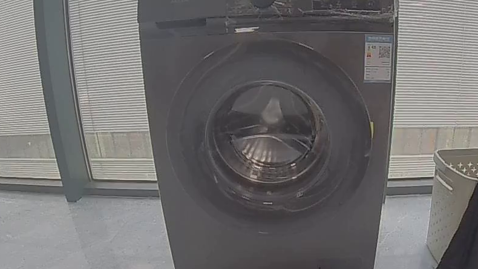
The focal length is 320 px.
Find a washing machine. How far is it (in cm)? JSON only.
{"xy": [267, 76], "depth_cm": 65.3}
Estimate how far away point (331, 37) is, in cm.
63.7
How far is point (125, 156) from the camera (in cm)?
140.8
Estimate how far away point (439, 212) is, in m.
0.89
